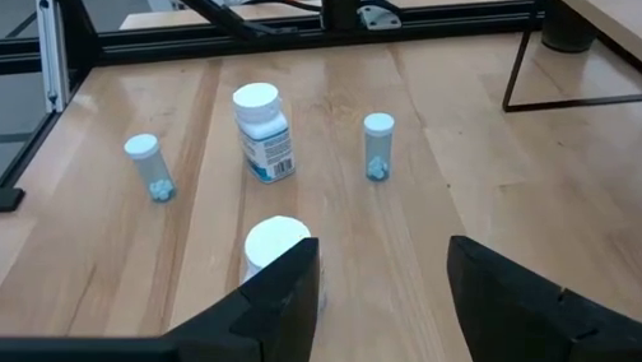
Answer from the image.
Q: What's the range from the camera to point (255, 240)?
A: 248 mm
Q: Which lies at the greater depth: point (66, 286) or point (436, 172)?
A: Point (436, 172)
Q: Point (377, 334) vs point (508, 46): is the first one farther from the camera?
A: Nope
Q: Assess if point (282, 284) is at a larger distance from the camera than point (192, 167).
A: Nope
